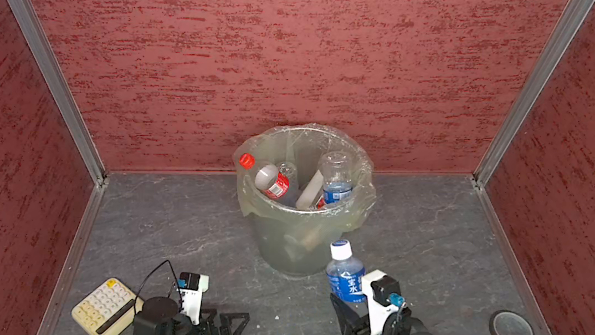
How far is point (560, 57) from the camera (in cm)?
93.5
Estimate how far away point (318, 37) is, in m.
0.918
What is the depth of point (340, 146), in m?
0.923
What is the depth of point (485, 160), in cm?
120.4
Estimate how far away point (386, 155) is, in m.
1.214
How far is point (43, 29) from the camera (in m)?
0.929
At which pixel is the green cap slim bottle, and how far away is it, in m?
(311, 188), 0.950 m
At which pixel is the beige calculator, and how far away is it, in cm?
(106, 313), 92.4 cm
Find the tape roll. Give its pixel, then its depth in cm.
(509, 328), 93.1 cm
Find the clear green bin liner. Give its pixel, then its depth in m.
(309, 172), 0.967 m
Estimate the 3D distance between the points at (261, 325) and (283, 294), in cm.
9.7
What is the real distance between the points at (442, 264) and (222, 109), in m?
0.710
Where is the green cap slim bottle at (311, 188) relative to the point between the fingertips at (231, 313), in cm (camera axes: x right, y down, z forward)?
17.7, -26.3, 12.8
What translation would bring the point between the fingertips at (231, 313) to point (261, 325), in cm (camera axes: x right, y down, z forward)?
5.8, 5.6, 11.1
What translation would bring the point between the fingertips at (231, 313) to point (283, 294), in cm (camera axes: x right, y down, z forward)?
11.2, -0.5, 16.3
